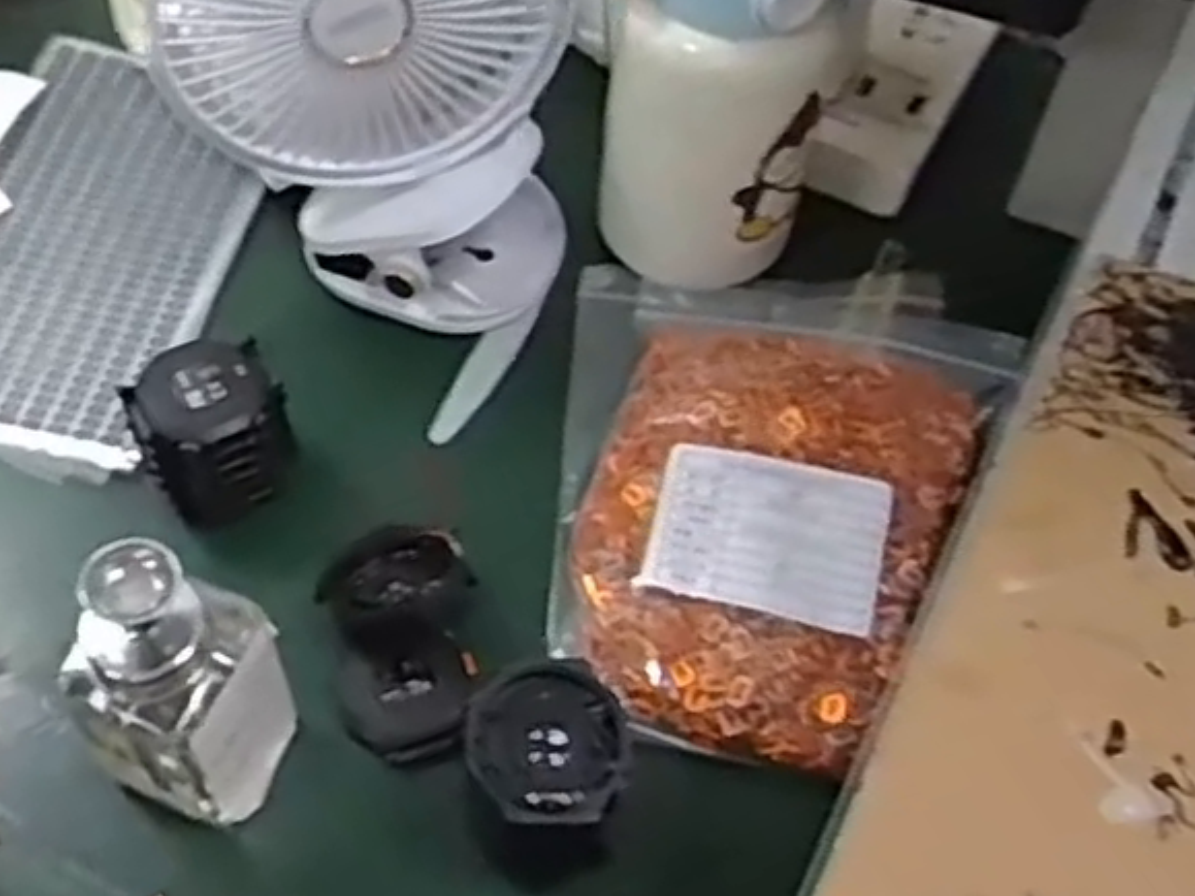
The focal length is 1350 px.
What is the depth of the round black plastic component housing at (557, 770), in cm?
42.3
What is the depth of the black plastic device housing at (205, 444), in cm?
50.9
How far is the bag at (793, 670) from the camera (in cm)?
50.3
